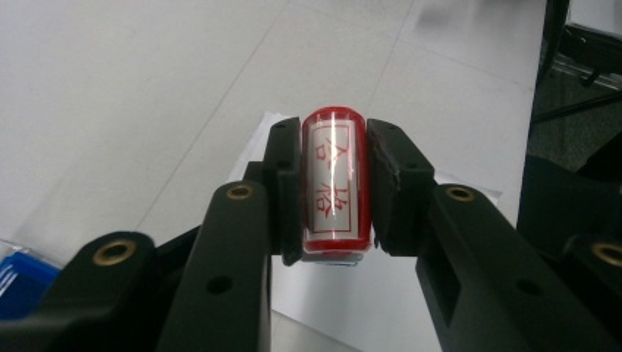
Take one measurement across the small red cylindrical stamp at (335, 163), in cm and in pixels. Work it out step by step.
Physical size ≈ 4.9 cm
Edge pixels: (334, 107), (337, 255)
Size in pixels = √((337 - 334)² + (255 - 107)²) = 148 px
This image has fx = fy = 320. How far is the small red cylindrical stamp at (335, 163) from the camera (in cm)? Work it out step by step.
Depth = focal length × physical size / size in pixels = 320 × 4.9 / 148 = 10.6 cm
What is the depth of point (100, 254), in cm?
6.0
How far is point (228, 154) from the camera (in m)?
0.196
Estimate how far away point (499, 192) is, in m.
0.195
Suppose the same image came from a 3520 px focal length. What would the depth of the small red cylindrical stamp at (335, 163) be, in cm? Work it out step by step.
Depth = focal length × physical size / size in pixels = 3520 × 4.9 / 148 = 116.5 cm
